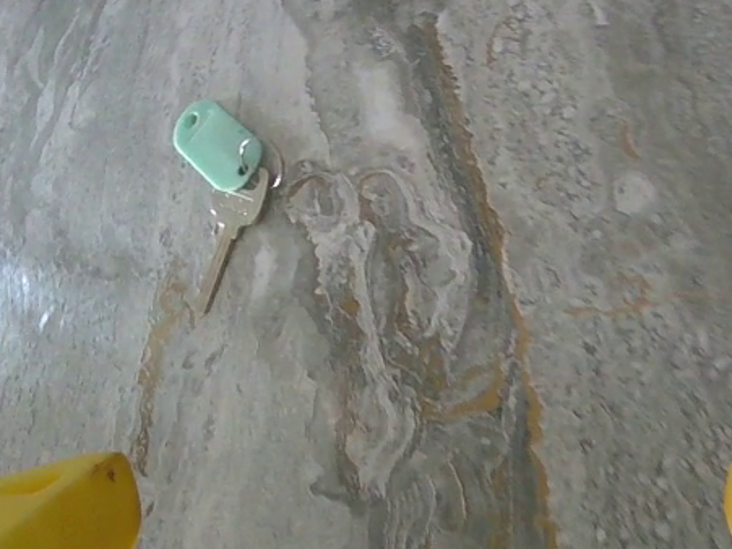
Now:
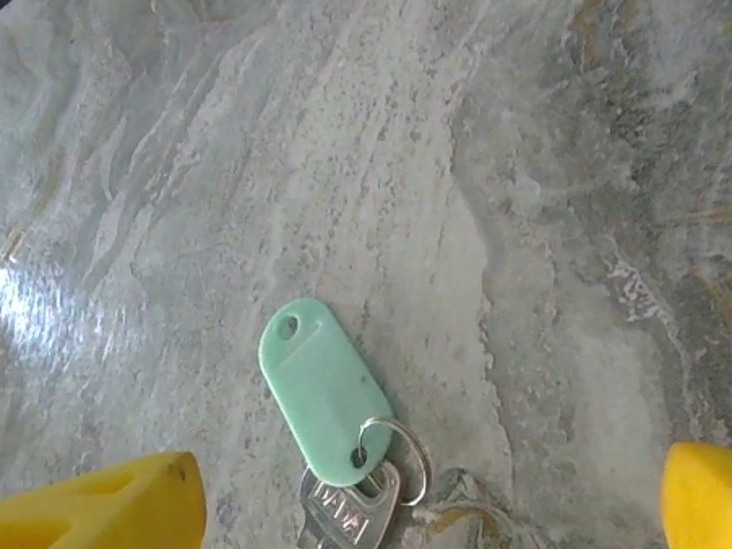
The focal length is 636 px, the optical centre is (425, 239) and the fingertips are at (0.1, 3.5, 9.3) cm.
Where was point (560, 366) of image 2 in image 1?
[350, 91]
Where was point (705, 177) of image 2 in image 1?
out of view
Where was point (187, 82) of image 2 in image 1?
out of view
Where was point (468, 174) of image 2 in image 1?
[292, 4]
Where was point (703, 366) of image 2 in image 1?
[418, 67]
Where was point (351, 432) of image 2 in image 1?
[237, 158]
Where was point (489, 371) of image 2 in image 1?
[313, 106]
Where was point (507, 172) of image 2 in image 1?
out of view
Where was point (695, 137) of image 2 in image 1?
out of view
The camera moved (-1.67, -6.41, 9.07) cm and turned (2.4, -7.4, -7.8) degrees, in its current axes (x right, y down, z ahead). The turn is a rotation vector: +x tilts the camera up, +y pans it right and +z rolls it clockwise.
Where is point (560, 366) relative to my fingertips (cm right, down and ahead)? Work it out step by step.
Match in image 1: (350, 91)
Lens distortion: small
Corrected for the turn = (350, 91) rotated by (-2.4, 7.4, 7.8) degrees = (451, 116)
Shift in y = 116 - 366 = -250 px
Pixels from centre = 116 - 239 = -123 px
Depth = (focal length * move down - pixels from centre * move ahead) / shift = (636 * (-6.41) - (-123) * 9.07) / (-250) = (-4076.76 - (-1115.61)) / (-250) = -2961.15 / (-250) = 11.8 cm
Right of the camera = (x - centre x) * depth / focal length = (560 - 425) * 11.8 / 636 = 2.5 cm
Down from the camera = (y - centre y) * depth / focal length = (366 - 239) * 11.8 / 636 = 2.4 cm
Offset = (right, down, depth) - fingertips = (2.5, 2.4, 11.8) - (0.1, 3.5, 9.3) = (2.4, -1.1, 2.5) cm
Between the fingers? no
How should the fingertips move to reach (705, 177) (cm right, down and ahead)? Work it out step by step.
Match in image 1: out of view, so can't triangulate
Depth: about 11.6 cm
Right of the camera = (x - centre x) * depth / focal length = (705 - 425) * 11.6 / 636 = 5.1 cm
Down from the camera = (y - centre y) * depth / focal length = (177 - 239) * 11.6 / 636 = -1.1 cm
Offset = (right, down, depth) - fingertips = (5.1, -1.1, 11.6) - (0.1, 3.5, 9.3) = (5.0, -4.6, 2.3) cm
Between the fingers? no
